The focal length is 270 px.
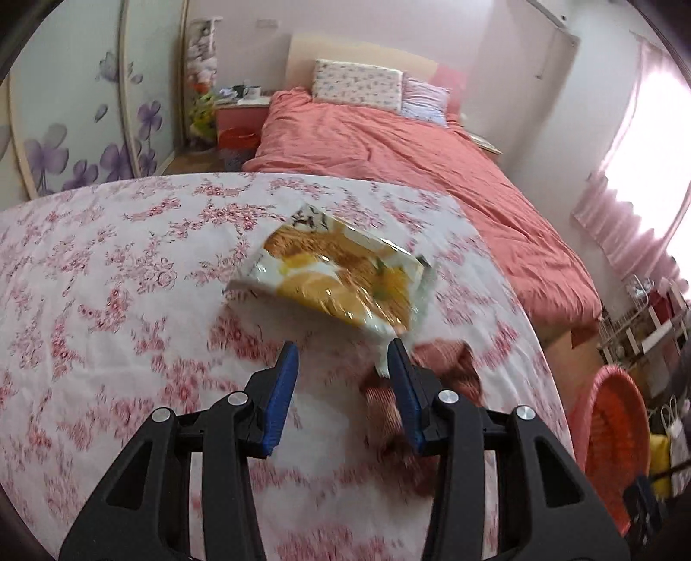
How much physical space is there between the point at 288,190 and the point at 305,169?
639 millimetres

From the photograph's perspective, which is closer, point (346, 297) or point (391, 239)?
point (346, 297)

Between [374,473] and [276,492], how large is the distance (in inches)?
2.20

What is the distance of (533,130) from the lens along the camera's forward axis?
2063mm

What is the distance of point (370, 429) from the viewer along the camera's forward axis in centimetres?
13.0

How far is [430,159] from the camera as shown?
3.952ft

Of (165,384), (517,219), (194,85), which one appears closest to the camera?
(165,384)

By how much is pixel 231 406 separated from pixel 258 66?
2.30 meters

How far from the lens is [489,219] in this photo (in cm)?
90.0

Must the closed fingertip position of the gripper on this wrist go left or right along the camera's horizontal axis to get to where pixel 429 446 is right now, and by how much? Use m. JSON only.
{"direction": "right", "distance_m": 0.024}

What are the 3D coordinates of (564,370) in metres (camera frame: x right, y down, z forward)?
(1.259, 0.505, 1.069)

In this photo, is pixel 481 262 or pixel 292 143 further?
pixel 292 143

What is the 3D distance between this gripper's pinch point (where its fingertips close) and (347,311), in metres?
0.03

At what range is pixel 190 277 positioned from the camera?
18.3 centimetres

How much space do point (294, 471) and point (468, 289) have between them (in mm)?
210

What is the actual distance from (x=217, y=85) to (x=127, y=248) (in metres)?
2.18

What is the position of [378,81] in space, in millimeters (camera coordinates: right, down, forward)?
(248, -1469, 1543)

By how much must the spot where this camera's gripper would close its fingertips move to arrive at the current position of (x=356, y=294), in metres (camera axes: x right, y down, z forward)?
(0.008, -0.027, 0.029)

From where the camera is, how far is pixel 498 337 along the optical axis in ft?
0.67

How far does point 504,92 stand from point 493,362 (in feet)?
9.54

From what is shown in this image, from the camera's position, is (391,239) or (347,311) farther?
(391,239)

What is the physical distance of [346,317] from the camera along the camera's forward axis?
146 mm

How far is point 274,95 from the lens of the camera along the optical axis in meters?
1.51

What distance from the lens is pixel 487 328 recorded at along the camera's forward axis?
0.679 feet

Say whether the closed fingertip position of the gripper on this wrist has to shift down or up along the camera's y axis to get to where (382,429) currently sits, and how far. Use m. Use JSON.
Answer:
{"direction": "down", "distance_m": 0.041}

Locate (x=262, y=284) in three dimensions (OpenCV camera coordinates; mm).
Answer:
(-49, 1, 156)

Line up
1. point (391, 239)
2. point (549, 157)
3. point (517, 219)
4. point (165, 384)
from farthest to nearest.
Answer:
point (549, 157) → point (517, 219) → point (391, 239) → point (165, 384)
